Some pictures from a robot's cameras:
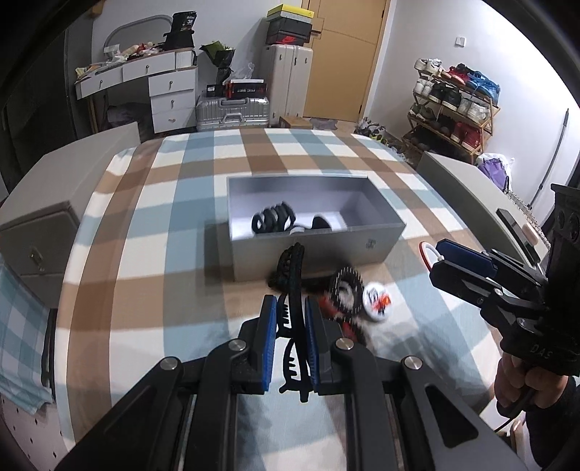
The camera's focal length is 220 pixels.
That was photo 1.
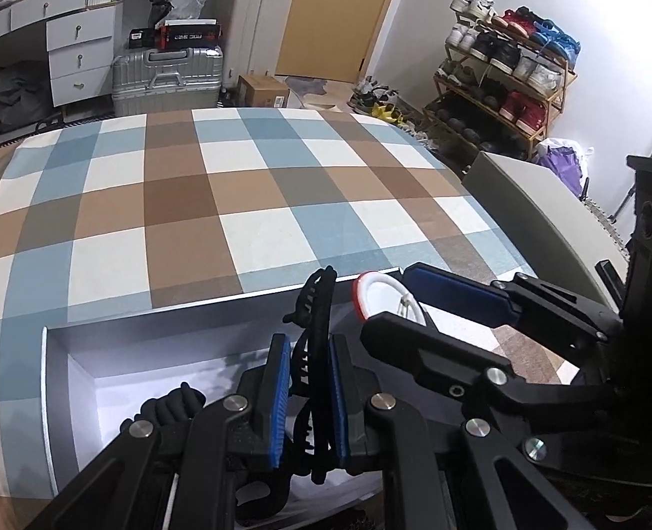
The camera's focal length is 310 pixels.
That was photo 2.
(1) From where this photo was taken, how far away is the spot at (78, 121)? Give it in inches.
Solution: Around 39.5 inches.
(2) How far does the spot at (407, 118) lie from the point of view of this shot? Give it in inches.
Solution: Around 65.2 inches.
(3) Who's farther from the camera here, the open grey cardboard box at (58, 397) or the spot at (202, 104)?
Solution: The spot at (202, 104).
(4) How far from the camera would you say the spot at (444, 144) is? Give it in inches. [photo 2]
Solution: Around 57.9 inches.
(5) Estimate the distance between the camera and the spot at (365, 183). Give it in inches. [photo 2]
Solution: Around 13.1 inches.
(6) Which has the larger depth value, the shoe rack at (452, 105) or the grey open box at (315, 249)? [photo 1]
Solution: The shoe rack.
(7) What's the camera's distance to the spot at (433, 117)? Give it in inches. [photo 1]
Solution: Around 46.0 inches.
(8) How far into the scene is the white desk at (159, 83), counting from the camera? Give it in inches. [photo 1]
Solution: Around 39.5 inches.
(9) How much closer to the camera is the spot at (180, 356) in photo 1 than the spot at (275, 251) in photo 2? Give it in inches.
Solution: 3.0 inches.
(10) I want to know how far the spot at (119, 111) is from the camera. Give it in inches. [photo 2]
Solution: Around 36.8 inches.
